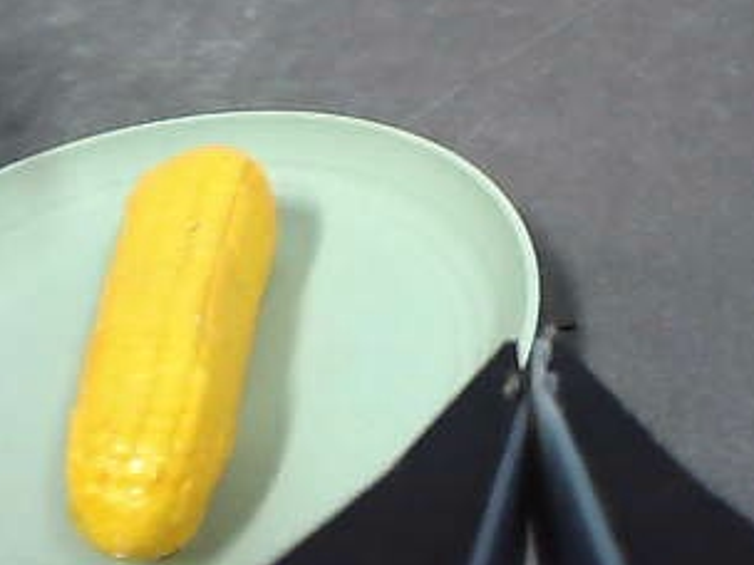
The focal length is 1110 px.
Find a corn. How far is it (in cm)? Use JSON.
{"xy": [172, 343], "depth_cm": 26.0}
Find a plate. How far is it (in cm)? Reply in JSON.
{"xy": [417, 258], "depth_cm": 32.9}
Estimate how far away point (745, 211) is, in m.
0.349
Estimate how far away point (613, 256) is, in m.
0.335
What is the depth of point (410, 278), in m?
0.323
